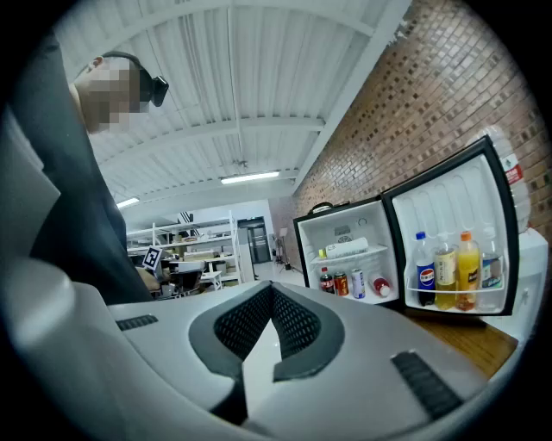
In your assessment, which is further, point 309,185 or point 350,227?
point 309,185

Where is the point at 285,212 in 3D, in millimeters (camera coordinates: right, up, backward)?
(401, 195, -4591)

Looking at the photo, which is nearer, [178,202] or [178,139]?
[178,139]

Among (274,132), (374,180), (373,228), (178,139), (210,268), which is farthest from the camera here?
(210,268)

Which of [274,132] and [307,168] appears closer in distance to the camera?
[274,132]

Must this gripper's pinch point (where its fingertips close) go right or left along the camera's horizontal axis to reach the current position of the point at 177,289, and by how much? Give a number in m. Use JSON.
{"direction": "left", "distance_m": 0.289}

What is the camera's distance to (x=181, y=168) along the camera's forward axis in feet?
7.760

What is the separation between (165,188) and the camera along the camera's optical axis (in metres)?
2.858

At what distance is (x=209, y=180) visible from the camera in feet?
10.216

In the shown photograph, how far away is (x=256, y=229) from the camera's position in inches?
193.21

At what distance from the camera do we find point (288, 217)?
4.558 metres

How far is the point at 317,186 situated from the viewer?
8.082 ft

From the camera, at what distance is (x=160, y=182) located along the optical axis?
2.569m

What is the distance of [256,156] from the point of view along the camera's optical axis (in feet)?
8.589

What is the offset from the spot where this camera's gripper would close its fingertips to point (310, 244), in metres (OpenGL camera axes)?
(0.209, -0.094, -0.597)

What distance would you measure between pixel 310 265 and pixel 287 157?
2.771 meters

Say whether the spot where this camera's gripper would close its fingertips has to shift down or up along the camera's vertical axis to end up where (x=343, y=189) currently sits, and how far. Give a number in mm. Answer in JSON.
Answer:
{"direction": "up", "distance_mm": 470}

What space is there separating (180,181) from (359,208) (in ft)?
11.946

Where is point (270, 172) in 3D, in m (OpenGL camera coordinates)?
(-0.085, 0.917, -2.561)

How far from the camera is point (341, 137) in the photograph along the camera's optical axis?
1.538 m

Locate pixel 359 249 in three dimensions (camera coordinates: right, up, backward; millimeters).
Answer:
(388, -145, -529)

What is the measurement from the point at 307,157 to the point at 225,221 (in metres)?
2.391

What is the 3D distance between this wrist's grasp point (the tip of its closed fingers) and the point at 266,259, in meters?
5.118

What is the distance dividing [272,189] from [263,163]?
0.956 meters

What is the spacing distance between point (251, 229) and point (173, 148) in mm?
3611

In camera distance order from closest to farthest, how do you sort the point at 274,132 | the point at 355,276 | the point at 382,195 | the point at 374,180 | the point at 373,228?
the point at 382,195 → the point at 355,276 → the point at 373,228 → the point at 374,180 → the point at 274,132

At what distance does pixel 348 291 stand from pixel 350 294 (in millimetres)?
20
